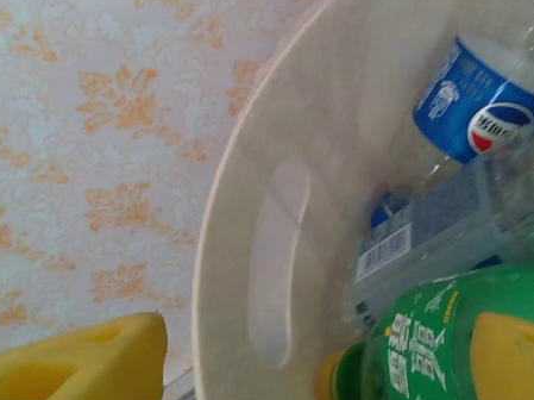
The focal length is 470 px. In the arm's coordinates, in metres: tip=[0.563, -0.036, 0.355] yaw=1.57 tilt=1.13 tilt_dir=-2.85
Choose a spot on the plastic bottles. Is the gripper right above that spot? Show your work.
Plastic bottles: pixel (494, 106)
Where the gripper would land: (422, 375)
Error right in the picture ≈ 0.035 m
Error up in the picture ≈ 0.104 m
Picture right, in the arm's axes = (cos(yaw), sin(yaw)) = (cos(1.57), sin(1.57)) = (0.001, 1.000)
Picture up, in the arm's axes = (-sin(yaw), cos(yaw)) = (-1.000, 0.001)
Move = error right × picture right + error up × picture up = 0.035 × (0.001, 1.000) + 0.104 × (-1.000, 0.001) = (-0.104, 0.035) m
Goal = tip + move = (0.563, -0.036) + (-0.104, 0.035) = (0.459, -0.001) m
Length of the move = √((-0.104)² + 0.035²) = 0.110 m
Lined up (within 0.02 m)? 0.110 ≥ 0.02, so no
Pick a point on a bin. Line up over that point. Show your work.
Bin: pixel (242, 237)
Where the gripper would land: (422, 375)
Error right in the picture ≈ -0.060 m
Error up in the picture ≈ 0.051 m
Picture right, in the arm's axes = (cos(yaw), sin(yaw)) = (cos(1.57), sin(1.57)) = (0.001, 1.000)
Picture up, in the arm's axes = (-sin(yaw), cos(yaw)) = (-1.000, 0.001)
Move = error right × picture right + error up × picture up = -0.060 × (0.001, 1.000) + 0.051 × (-1.000, 0.001) = (-0.051, -0.060) m
Goal = tip + move = (0.563, -0.036) + (-0.051, -0.060) = (0.512, -0.096) m
Length of the move = √((-0.051)² + (-0.060)²) = 0.079 m
Lined up already (within 0.02 m)? 0.079 ≥ 0.02, so no
